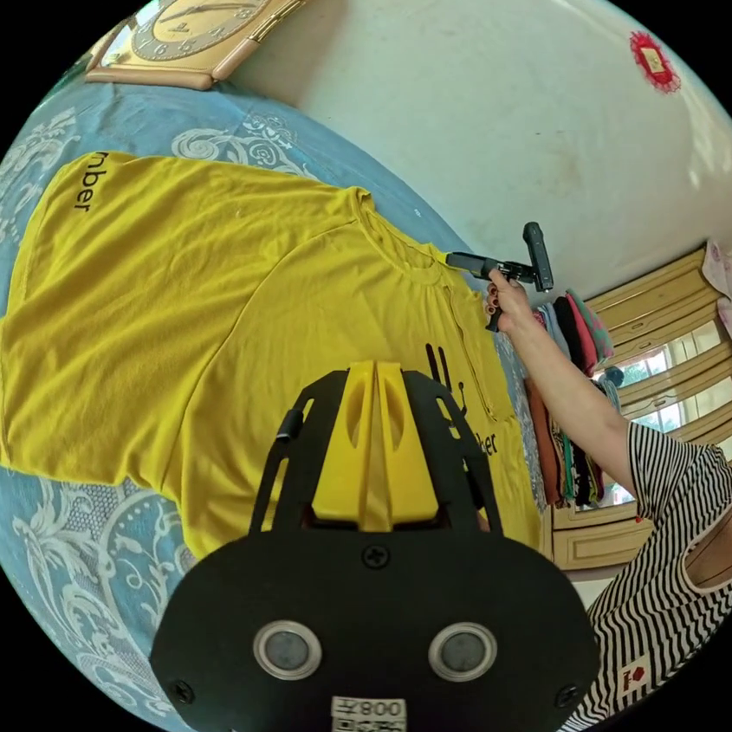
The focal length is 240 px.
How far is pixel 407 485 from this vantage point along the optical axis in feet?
0.222

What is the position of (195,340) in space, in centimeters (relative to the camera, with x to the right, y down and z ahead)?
(-15.9, -2.5, 19.4)

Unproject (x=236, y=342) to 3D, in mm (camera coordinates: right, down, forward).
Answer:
(-129, -24, 224)

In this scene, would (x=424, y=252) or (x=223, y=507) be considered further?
(x=424, y=252)

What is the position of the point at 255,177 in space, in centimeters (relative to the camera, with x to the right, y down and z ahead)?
(-17.7, -29.8, 29.4)

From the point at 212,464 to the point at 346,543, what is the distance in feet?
0.593

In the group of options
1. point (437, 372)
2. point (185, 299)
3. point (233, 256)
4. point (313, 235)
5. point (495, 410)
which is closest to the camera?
point (185, 299)

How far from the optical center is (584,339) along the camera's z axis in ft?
3.768

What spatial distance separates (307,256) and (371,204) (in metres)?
0.284

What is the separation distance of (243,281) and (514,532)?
0.821 meters

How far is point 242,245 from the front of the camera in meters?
0.259

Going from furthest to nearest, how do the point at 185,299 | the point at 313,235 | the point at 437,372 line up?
the point at 437,372
the point at 313,235
the point at 185,299

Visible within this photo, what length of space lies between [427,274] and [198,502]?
0.616 meters

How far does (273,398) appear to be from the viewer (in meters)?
0.236

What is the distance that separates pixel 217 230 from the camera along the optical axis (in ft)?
0.784

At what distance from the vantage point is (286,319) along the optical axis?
273 mm

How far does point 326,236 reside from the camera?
0.362 meters

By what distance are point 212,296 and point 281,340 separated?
8.8 centimetres

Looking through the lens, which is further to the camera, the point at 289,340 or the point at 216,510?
the point at 289,340

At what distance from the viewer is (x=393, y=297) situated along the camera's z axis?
44.4 centimetres

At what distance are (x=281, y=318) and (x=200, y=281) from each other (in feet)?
0.333

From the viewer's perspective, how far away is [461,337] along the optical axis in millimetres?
600

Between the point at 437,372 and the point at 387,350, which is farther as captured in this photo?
the point at 437,372
